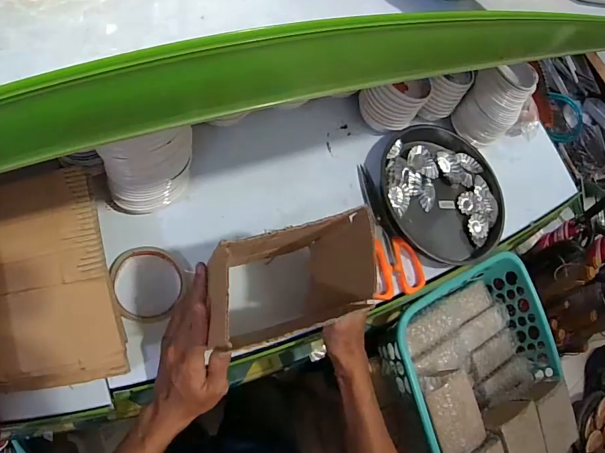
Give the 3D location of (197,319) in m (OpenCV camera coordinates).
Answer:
(-0.084, 0.078, 0.327)

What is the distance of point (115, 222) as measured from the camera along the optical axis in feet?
1.50

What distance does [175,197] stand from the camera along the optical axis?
0.49 meters

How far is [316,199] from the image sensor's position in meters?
0.54

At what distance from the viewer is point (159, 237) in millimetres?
469

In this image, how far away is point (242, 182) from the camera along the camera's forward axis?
53.0 centimetres

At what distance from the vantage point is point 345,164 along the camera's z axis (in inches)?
22.60

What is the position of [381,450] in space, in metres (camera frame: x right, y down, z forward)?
(0.106, 0.259, 0.425)

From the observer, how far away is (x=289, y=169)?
1.803 feet

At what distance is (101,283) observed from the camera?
349mm

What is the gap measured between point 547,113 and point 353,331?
114.9 centimetres

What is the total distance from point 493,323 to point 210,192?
587 millimetres

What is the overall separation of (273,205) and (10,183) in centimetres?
32.1

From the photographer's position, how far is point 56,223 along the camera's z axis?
0.36 metres

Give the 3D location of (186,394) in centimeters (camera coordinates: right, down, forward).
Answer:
(-10.2, 16.4, 35.9)
